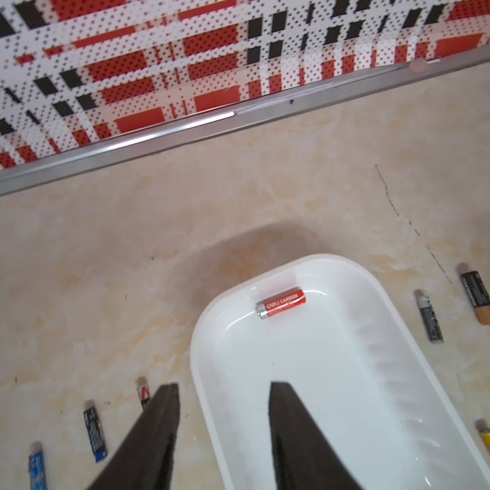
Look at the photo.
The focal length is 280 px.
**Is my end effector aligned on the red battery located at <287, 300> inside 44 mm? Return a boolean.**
False

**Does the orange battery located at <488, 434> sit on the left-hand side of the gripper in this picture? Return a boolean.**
False

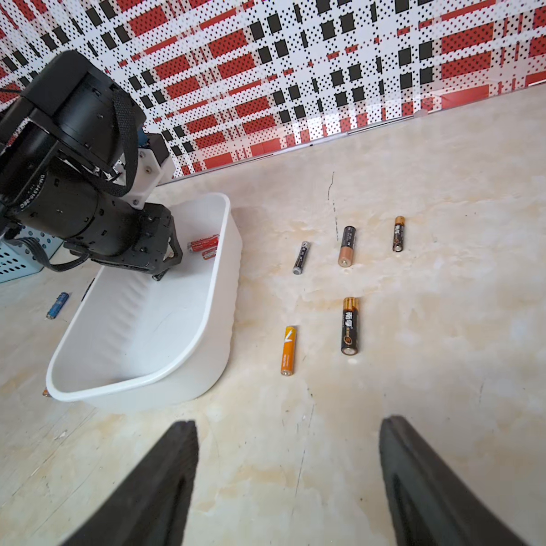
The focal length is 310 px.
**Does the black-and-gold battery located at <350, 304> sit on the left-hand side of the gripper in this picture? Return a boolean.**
False

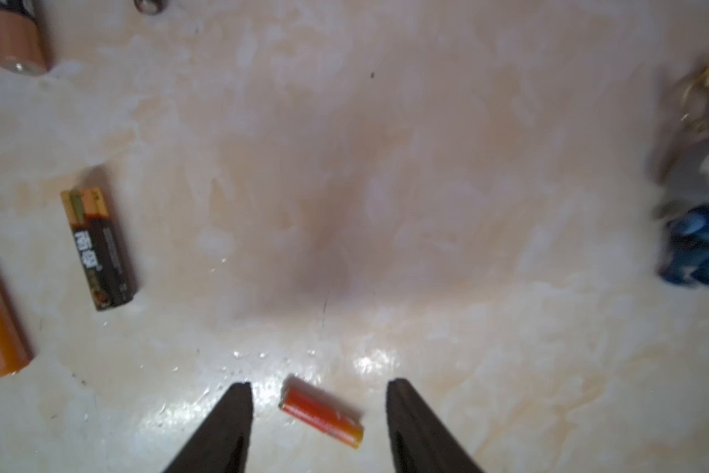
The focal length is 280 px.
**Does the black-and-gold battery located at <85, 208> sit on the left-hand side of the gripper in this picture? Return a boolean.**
True

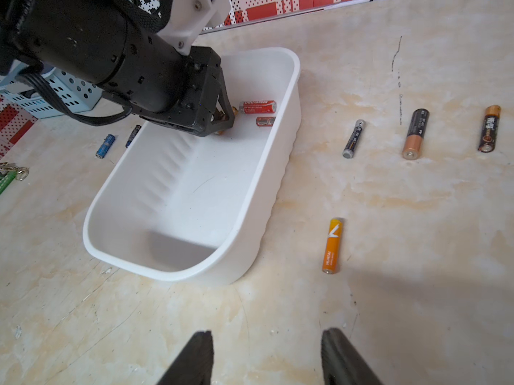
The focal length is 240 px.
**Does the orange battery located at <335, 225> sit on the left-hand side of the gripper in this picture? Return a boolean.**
False

